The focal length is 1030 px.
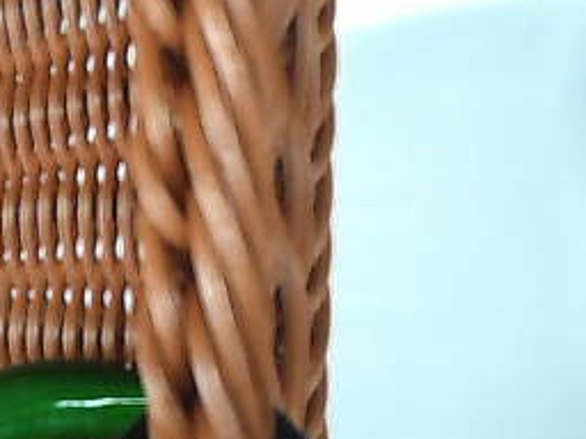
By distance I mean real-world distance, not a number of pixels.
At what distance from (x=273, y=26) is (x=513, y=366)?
246 millimetres

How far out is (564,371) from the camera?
1.079ft

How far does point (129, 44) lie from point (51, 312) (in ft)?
0.174

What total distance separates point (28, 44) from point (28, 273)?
0.155 feet

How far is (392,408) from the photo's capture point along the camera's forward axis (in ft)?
1.136

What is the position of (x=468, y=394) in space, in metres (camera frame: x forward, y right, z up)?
(0.338, 0.056, -0.057)

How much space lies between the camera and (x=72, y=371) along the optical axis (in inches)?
6.66

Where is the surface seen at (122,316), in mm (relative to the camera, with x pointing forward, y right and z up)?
(186, -31, -18)

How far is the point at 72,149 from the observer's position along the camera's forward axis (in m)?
0.197

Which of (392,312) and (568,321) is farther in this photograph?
(392,312)

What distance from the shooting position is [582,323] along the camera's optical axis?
334 millimetres

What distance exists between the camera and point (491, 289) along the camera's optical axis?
1.162 feet

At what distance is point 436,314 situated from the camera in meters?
0.358

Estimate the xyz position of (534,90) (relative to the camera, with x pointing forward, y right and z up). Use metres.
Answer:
(0.390, 0.088, 0.048)

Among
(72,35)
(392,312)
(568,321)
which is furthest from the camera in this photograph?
(392,312)

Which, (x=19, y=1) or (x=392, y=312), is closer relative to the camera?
(x=19, y=1)

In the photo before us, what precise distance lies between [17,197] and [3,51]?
0.032 m

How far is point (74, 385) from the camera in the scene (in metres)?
0.167

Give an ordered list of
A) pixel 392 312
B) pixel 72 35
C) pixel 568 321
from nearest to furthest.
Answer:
pixel 72 35 → pixel 568 321 → pixel 392 312

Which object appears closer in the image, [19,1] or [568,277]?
[19,1]

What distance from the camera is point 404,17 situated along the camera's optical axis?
0.436 meters

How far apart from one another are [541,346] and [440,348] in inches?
1.29

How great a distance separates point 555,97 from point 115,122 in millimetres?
232
